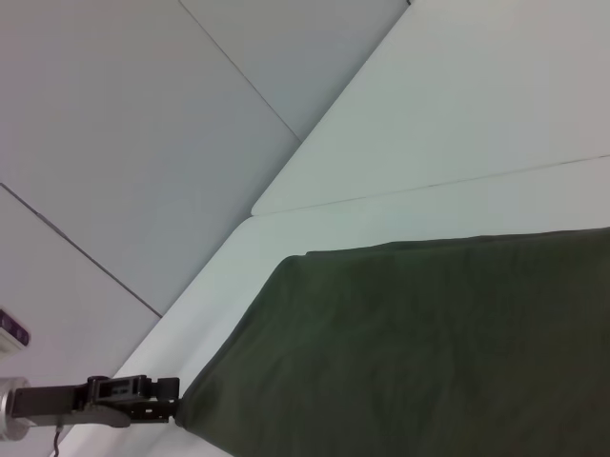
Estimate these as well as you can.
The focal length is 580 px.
The 3D distance between the spot at pixel (552, 256) and the spot at pixel (518, 329) comes to 0.06 m.
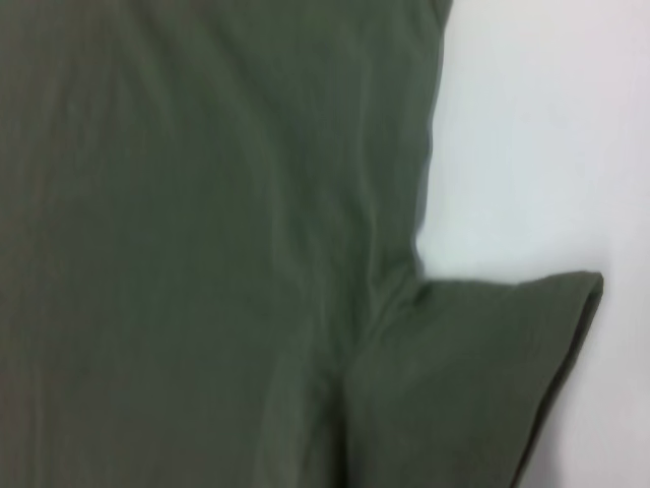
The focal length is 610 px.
The 3D distance between the spot at pixel (471, 171) and the spot at pixel (509, 351) comes to 0.08 m.
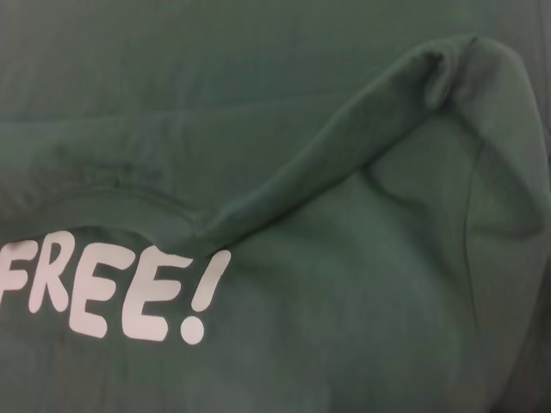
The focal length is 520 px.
The 3D distance between the spot at pixel (511, 180) and the spot at pixel (15, 70) comes to 0.38 m.
